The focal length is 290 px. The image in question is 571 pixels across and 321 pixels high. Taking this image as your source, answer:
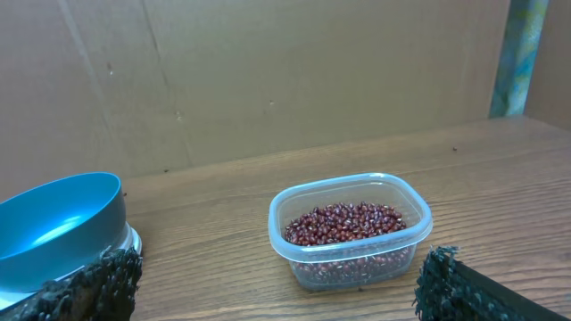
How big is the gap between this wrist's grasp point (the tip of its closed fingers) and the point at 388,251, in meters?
0.19

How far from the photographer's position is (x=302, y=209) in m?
0.35

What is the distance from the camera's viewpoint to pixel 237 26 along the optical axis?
0.53 metres

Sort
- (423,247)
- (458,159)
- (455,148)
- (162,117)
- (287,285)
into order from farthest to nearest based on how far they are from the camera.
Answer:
(162,117)
(455,148)
(458,159)
(423,247)
(287,285)

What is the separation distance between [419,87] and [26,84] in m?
0.77

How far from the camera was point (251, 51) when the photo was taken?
21.47 inches

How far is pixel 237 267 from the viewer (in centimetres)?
34.8

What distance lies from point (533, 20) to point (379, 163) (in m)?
0.41

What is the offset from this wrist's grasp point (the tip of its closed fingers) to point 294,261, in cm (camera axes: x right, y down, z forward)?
(1.1, 6.3, 18.1)

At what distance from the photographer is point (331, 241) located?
29.5 centimetres

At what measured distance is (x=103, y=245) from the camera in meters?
0.32

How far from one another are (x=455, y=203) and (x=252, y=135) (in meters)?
0.39

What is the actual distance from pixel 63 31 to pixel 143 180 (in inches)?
11.97

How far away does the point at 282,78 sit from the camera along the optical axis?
0.57 metres

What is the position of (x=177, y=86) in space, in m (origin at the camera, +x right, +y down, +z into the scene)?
(-0.205, -0.141, 0.564)

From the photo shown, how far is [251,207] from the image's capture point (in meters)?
0.46

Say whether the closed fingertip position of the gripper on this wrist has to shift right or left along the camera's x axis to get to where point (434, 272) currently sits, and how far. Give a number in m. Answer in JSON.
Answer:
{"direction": "right", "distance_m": 0.046}

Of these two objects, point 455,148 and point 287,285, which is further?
point 455,148

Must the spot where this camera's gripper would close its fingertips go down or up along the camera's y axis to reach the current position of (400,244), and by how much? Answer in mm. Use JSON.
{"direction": "down", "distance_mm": 40}

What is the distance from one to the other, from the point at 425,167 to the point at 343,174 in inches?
5.39

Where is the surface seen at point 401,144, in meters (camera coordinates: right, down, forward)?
(0.238, -0.028, 0.581)

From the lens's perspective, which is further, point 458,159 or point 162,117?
point 162,117

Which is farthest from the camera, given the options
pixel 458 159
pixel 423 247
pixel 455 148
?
pixel 455 148

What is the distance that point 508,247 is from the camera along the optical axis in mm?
315

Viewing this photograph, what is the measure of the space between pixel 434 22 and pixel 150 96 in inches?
22.31

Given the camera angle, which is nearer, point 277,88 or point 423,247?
point 423,247

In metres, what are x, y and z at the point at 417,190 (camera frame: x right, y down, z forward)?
(0.202, 0.047, 0.434)
